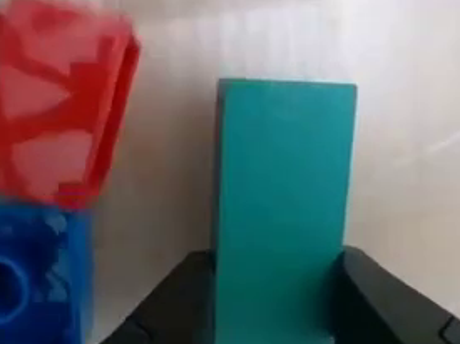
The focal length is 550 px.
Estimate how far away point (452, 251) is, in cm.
12.8
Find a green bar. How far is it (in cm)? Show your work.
Position in the image: (288, 119)
Edges: (218, 263), (329, 267)
Apparent size = √((329 - 218)² + (267 - 263)²) = 111 px
Physical size ≈ 2.0 cm
Distance = focal length × physical size / apparent size = 550 × 2.0 / 111 = 9.9 cm
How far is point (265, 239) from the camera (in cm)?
9.7
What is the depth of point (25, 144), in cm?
8.6
